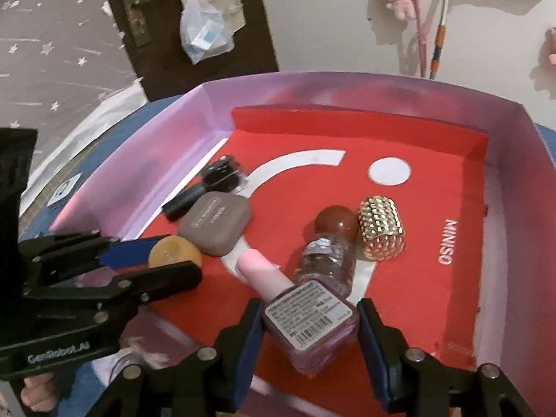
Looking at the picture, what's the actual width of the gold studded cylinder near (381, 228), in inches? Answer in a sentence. The real width of the gold studded cylinder near (381, 228) is roughly 0.9 in.
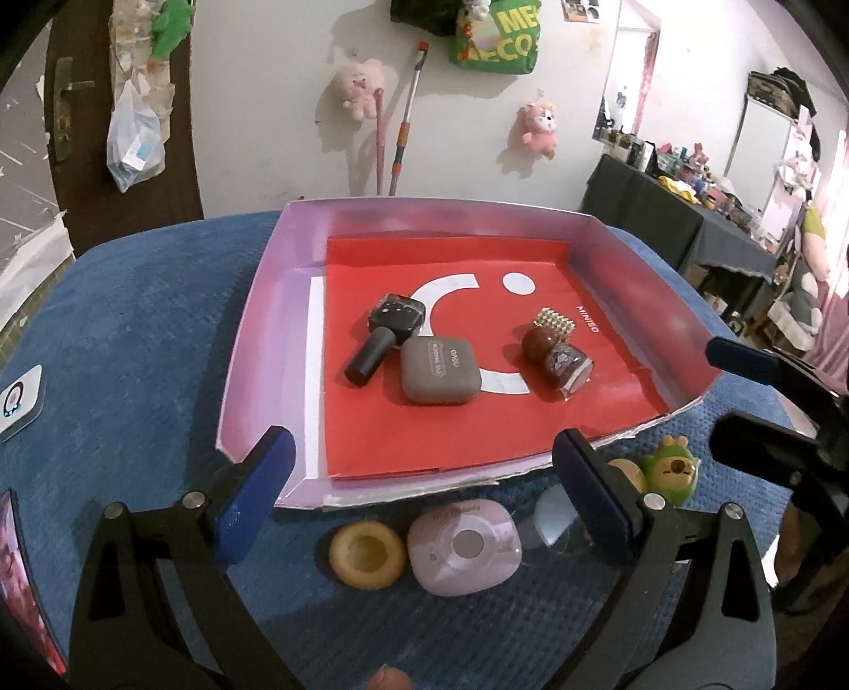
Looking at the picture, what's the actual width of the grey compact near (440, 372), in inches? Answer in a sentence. The real width of the grey compact near (440, 372) is roughly 1.9 in.
